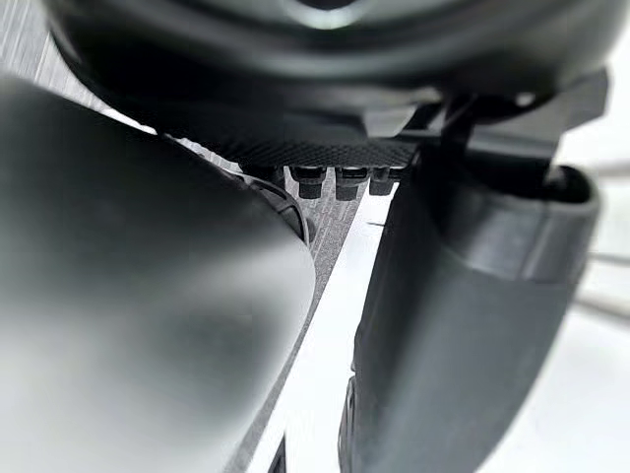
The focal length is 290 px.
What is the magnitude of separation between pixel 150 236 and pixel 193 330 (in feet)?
0.069

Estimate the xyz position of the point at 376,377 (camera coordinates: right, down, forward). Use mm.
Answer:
(10, 27, 63)

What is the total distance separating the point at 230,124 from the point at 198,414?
0.062 m

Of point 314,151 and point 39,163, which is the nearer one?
point 39,163

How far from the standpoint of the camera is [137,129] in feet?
0.215

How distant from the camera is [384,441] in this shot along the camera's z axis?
0.063 m

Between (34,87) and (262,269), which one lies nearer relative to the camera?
(34,87)

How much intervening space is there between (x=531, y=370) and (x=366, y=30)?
0.061 m

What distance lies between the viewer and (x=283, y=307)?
0.085m

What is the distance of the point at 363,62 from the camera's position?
45 mm

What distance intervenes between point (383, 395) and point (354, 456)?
0.026m

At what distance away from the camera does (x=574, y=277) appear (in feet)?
0.146

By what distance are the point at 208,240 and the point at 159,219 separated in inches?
0.42

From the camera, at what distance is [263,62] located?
4.6cm

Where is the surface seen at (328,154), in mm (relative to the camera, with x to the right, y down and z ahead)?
(-1, -24, 72)

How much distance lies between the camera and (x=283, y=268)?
8.8 centimetres

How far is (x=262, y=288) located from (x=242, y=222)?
18 millimetres

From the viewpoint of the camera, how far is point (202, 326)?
62 mm

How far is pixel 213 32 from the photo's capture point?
4.2cm

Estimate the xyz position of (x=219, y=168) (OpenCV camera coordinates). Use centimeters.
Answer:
(-3.1, -2.3, 8.0)
